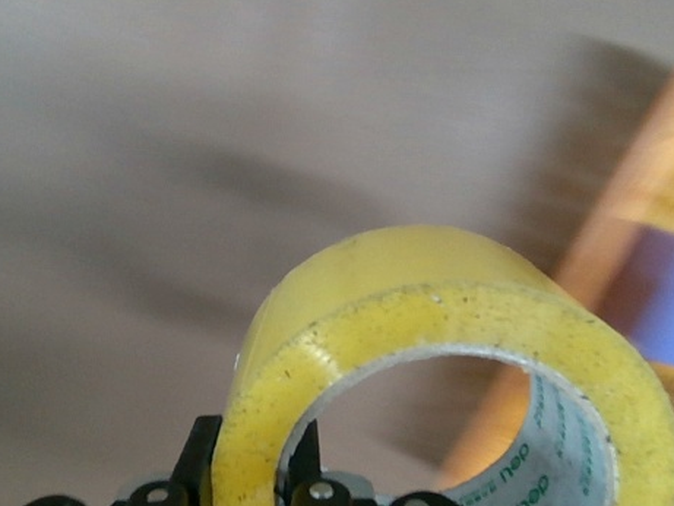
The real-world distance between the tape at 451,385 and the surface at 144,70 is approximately 0.273 metres.
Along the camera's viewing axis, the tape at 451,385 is 0.366 metres out.
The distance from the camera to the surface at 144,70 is 0.333 metres.
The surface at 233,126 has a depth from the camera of 0.340 metres.
